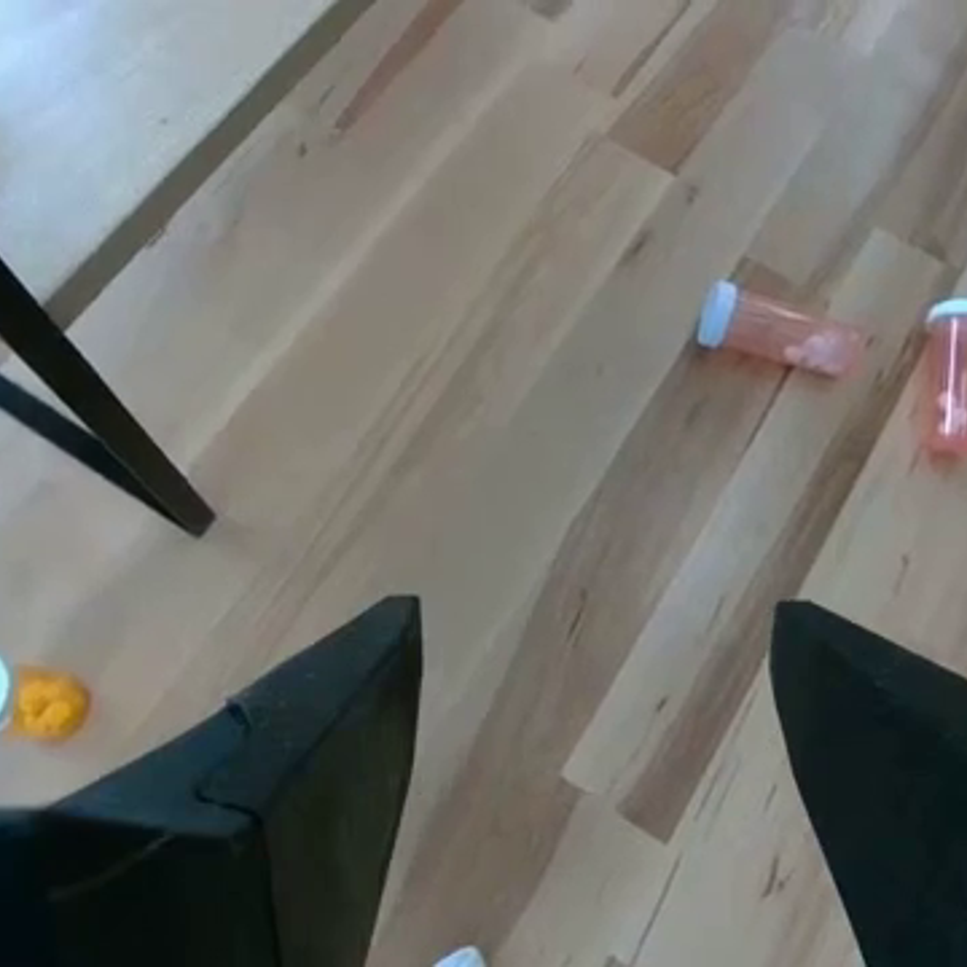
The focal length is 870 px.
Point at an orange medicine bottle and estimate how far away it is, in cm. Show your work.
Pixel: (962, 320)
Edge pixels: (950, 456), (964, 298)
Apparent size = √((964 − 950)² + (456 − 298)²) = 159 px
True size ≈ 6.5 cm
Distance from the camera = focal length × true size ÷ apparent size = 870 × 6.5 ÷ 159 = 35.6 cm
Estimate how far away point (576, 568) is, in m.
0.331
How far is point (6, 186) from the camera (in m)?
0.197
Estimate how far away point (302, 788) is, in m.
0.063
